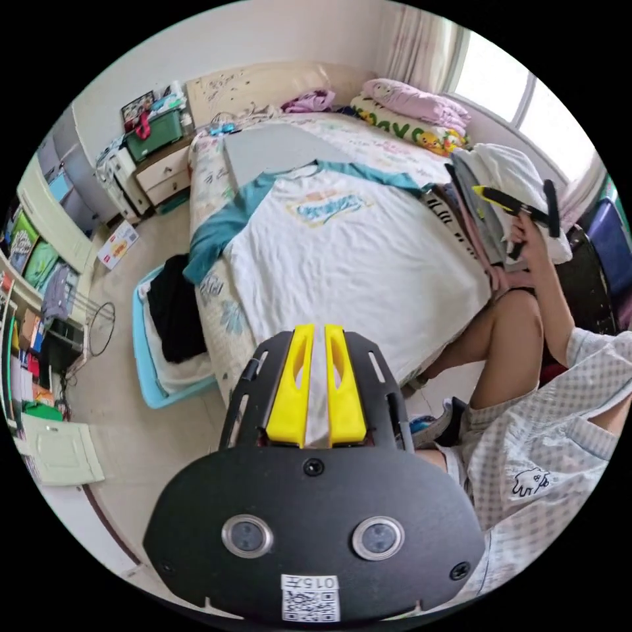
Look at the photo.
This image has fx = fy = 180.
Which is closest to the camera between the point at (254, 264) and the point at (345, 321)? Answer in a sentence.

The closer one is the point at (345, 321).

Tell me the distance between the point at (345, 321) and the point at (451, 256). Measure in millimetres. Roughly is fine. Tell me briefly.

~329 mm

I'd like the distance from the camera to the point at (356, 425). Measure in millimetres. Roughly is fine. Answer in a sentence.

Its depth is about 62 mm.

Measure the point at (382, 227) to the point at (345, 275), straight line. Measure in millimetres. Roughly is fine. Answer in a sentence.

My estimate is 172 mm.

